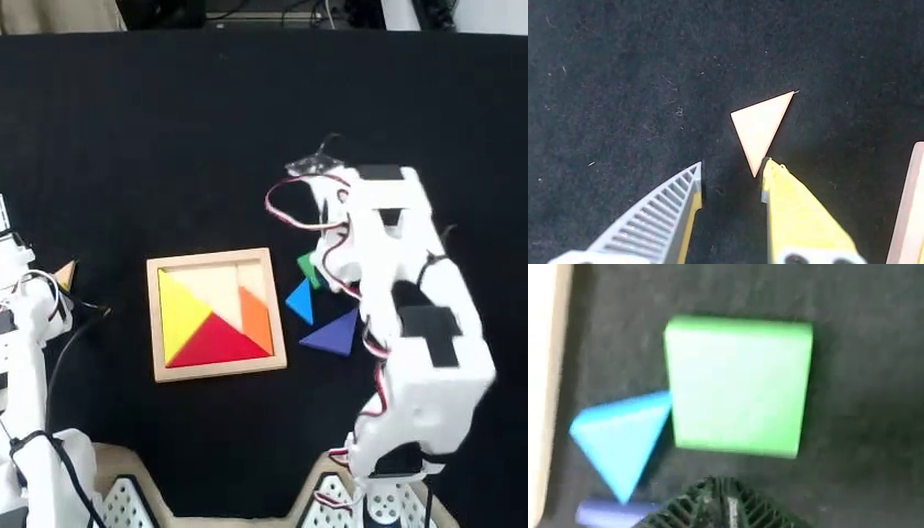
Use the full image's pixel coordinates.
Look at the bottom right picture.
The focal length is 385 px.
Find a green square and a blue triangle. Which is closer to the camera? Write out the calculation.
Green square: pixel (737, 384), depth ≈ 10.0 cm
Blue triangle: pixel (624, 440), depth ≈ 12.1 cm
Comparison: 10.0 < 12.1
Answer: green square
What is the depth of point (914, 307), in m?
0.10
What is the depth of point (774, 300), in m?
0.10
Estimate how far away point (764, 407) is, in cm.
10.3
